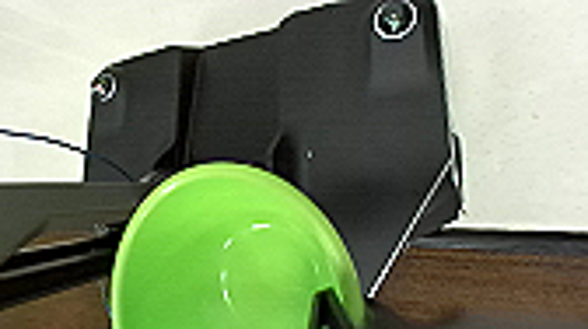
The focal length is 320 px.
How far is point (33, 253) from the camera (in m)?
0.26
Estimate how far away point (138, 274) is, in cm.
15.5
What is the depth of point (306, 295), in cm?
16.2
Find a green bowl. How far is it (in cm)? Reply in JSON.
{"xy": [232, 250], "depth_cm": 17.5}
